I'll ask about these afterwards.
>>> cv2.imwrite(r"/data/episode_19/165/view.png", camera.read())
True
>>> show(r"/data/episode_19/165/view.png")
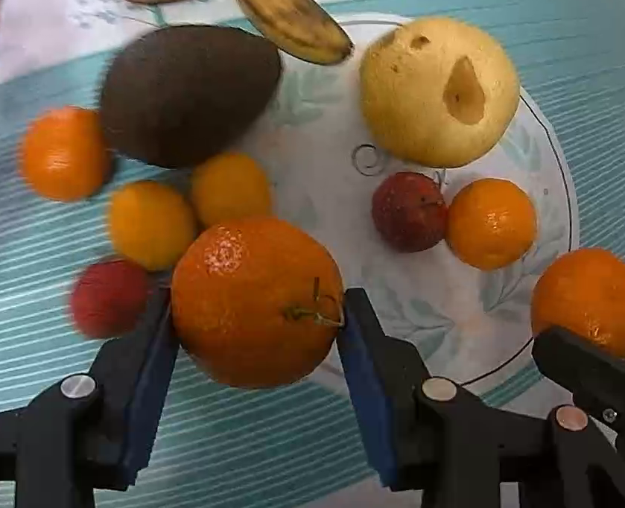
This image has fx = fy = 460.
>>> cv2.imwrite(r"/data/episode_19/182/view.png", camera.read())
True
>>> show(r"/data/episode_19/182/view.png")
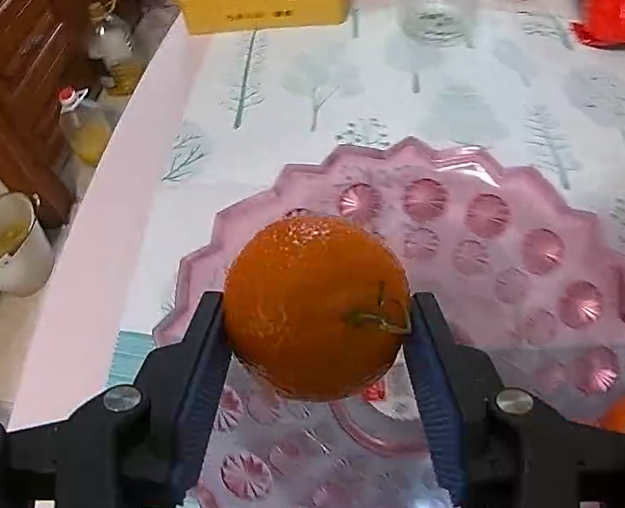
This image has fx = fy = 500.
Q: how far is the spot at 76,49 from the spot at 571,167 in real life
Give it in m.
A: about 1.500m
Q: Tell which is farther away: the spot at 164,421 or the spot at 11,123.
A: the spot at 11,123
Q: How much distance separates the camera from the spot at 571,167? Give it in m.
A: about 0.372m
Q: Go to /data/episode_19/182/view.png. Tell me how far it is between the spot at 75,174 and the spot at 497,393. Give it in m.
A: about 1.513m
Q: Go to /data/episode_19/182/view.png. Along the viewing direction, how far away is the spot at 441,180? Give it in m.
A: about 0.314m
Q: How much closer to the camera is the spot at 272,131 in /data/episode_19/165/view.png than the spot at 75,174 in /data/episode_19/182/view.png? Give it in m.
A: 1.166m
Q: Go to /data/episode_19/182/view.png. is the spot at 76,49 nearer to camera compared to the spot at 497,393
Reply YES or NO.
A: NO
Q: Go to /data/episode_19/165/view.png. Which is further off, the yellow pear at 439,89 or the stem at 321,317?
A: the yellow pear
